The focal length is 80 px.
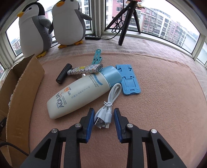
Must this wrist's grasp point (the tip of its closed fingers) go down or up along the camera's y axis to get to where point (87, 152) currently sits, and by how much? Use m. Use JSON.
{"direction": "down", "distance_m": 0.059}

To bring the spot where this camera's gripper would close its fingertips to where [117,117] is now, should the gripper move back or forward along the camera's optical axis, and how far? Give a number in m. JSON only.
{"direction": "back", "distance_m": 0.033}

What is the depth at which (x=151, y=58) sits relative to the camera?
21.1 cm

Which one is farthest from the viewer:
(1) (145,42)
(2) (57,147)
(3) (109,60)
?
(1) (145,42)

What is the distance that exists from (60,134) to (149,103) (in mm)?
152

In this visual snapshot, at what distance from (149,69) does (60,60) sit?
25.6cm

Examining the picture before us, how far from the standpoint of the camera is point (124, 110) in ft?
0.423

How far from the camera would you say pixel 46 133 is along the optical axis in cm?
10.0

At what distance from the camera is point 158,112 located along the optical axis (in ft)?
0.405

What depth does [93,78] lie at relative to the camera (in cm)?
12.8

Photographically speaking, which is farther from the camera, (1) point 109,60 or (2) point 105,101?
(1) point 109,60

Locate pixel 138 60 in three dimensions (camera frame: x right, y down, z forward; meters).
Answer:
(0.100, -0.085, 0.203)

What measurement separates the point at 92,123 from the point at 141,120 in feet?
0.268

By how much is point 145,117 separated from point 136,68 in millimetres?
119

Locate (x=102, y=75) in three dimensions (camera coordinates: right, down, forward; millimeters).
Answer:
(-1, -25, 132)

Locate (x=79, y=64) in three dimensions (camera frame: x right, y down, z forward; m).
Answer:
(-0.063, -0.065, 0.191)

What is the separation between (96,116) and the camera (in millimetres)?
109

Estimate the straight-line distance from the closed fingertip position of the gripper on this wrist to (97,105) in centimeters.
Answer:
1.6

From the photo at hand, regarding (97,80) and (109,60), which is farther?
(109,60)

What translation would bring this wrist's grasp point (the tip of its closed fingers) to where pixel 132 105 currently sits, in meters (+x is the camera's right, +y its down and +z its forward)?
(0.049, -0.008, 0.004)

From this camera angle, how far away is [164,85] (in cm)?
15.7

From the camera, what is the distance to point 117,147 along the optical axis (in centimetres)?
9.7

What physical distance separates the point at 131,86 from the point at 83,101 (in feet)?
0.308

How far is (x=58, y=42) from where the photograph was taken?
23.6 cm

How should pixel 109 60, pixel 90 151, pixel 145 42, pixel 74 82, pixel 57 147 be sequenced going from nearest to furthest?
pixel 57 147
pixel 90 151
pixel 74 82
pixel 109 60
pixel 145 42

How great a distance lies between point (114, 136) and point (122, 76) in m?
0.115

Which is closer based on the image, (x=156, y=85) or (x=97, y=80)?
(x=97, y=80)
